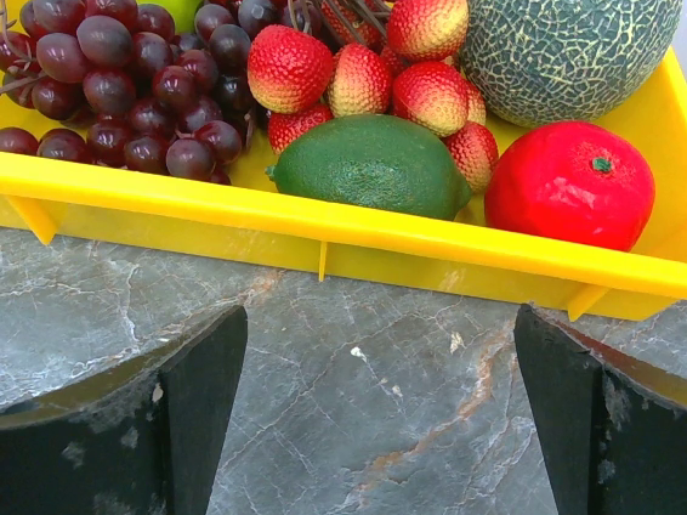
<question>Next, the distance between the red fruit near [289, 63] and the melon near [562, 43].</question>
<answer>132 millimeters</answer>
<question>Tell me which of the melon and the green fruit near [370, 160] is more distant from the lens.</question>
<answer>The melon</answer>
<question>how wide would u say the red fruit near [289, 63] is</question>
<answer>36 millimeters</answer>
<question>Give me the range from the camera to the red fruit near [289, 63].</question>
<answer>211 millimeters</answer>
